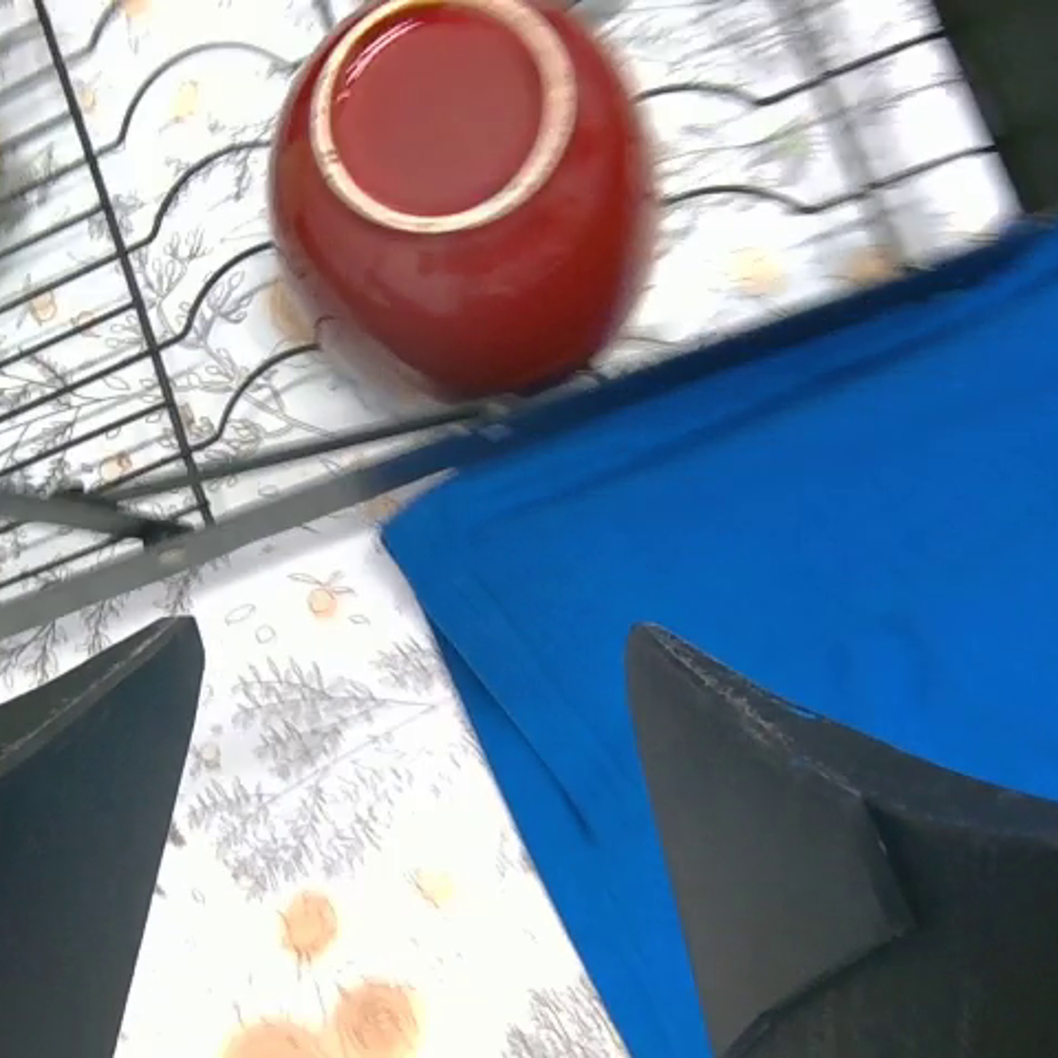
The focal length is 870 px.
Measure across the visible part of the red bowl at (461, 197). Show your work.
Real span ≈ 9.7 cm
Edge pixels: (272, 199), (653, 199)
Span in the image = 653 - 272 = 381 px
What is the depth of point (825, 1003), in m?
0.077
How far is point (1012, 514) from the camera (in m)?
0.252
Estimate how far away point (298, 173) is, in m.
0.215
